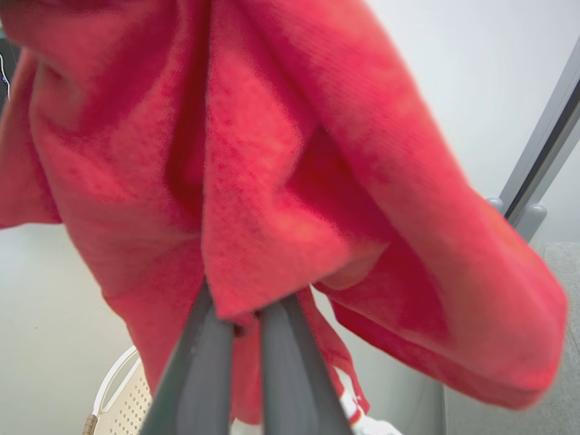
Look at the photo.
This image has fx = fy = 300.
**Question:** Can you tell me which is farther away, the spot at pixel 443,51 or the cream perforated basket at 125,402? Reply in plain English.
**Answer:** I'd go with the spot at pixel 443,51.

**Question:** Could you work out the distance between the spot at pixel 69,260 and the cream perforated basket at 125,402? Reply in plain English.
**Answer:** Around 53.2 centimetres.

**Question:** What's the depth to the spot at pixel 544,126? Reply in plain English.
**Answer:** It's roughly 56.0 centimetres from the lens.

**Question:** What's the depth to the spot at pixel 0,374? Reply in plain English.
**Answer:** Somewhere near 50.5 centimetres.

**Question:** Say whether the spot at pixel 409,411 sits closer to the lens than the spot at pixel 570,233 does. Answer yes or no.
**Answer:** Yes.

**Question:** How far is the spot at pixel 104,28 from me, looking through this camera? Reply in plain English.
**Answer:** Somewhere near 6.0 centimetres.

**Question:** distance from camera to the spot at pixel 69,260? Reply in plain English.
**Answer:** 75.6 centimetres.

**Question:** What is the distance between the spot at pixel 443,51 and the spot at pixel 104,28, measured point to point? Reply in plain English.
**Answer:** Straight line: 60.3 centimetres.

